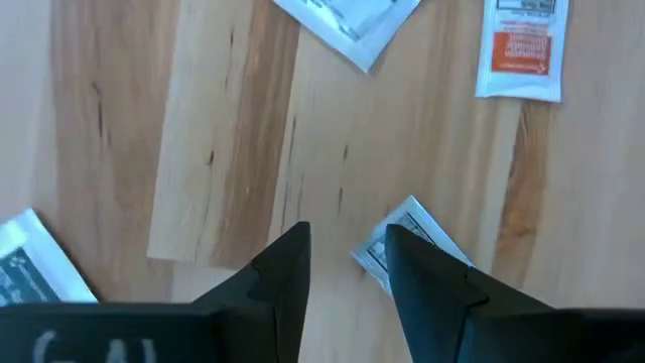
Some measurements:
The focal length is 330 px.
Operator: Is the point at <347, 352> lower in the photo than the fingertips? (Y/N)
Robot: Y.
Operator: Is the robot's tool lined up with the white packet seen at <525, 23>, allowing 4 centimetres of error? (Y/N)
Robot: N.
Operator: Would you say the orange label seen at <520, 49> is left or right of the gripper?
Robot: Right for the orange label seen at <520, 49>.
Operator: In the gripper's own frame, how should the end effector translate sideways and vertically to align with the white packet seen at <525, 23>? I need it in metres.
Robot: It's 0.067 metres to the right and 0.071 metres up.
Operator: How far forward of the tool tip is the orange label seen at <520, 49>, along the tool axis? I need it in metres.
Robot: Still 0.039 metres.
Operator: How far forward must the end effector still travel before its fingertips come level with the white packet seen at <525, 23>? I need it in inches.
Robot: I'd say 1.7 inches.
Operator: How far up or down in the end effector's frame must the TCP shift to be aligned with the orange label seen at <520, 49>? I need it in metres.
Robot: The up/down offset of the orange label seen at <520, 49> from the tool axis, in the gripper's frame, is 0.061 metres up.
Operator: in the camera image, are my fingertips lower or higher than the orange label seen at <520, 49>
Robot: In the camera image, the fingertips appear lower than the orange label seen at <520, 49>.
